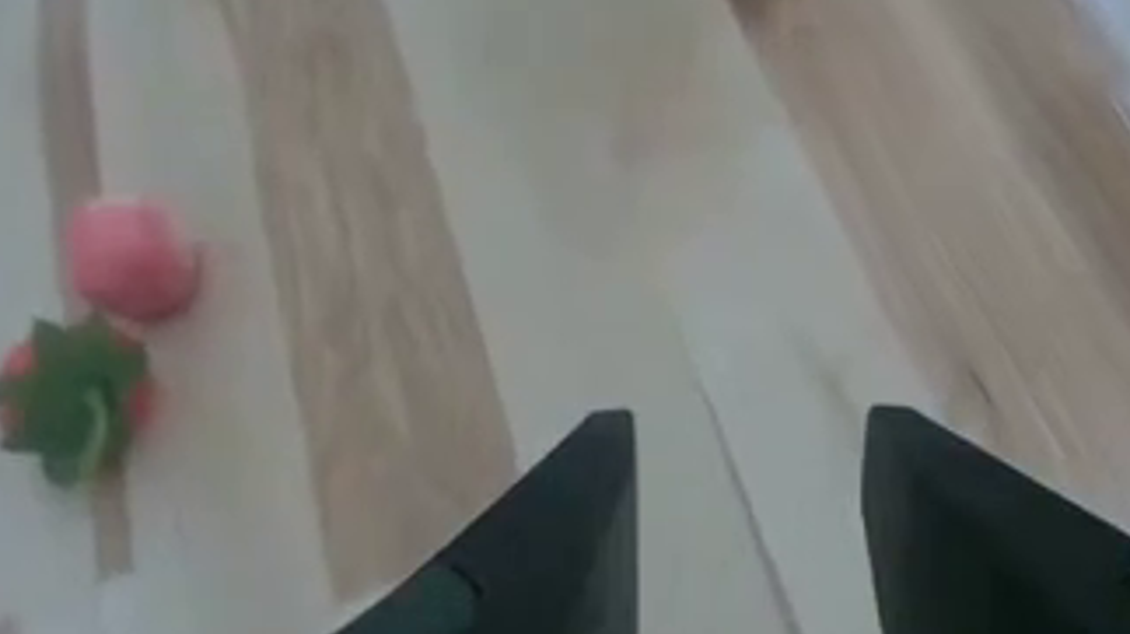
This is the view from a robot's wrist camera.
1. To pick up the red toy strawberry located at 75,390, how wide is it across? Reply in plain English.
The real-world width of the red toy strawberry located at 75,390 is close to 1.3 inches.
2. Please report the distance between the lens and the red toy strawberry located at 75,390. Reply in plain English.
The distance from the camera to the red toy strawberry located at 75,390 is 9.9 inches.
